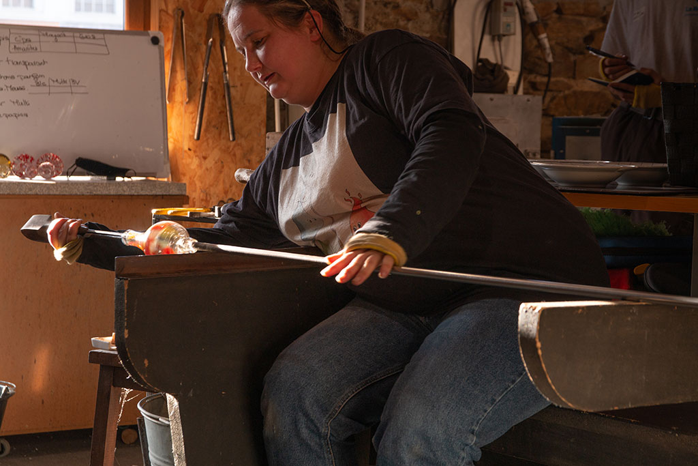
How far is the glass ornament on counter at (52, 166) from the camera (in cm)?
264.5
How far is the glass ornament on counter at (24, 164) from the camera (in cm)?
262.3
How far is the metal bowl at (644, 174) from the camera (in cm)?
188.7
